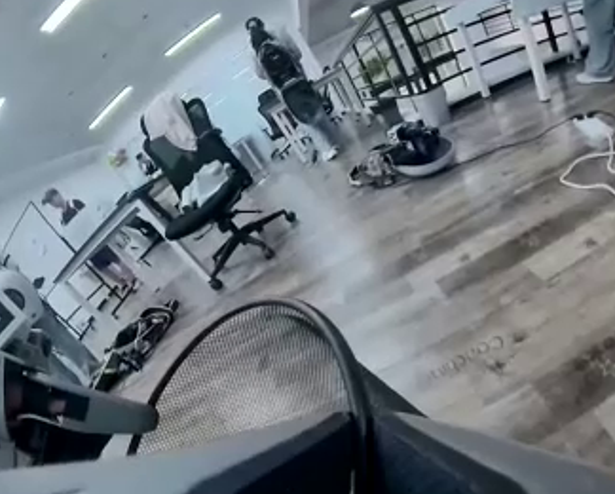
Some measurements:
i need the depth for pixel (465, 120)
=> 1.72 m
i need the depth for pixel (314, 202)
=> 2.05 m
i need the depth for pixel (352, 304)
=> 0.92 m
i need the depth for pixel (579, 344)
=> 0.38 m
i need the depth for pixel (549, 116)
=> 1.13 m
